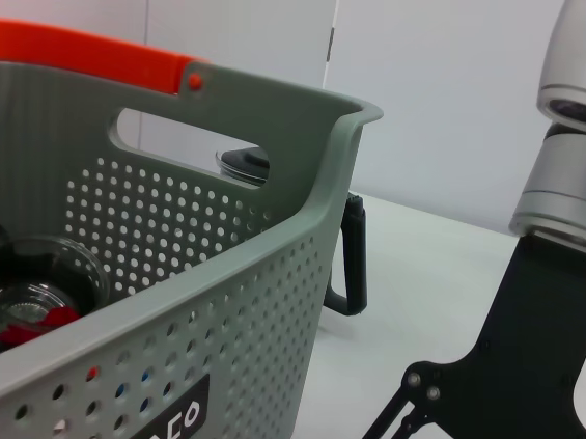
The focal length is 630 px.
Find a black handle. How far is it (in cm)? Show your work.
Position in the image: (353, 227)
Edge pixels: (342, 315), (364, 216)
Span in the image = √((364 − 342)² + (315 − 216)²) = 101 px
Real span ≈ 7.9 cm
Depth = focal length × real span / span in the image = 630 × 7.9 / 101 = 49.3 cm
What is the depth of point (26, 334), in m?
0.37
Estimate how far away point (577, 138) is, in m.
0.24
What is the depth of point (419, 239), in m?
0.74
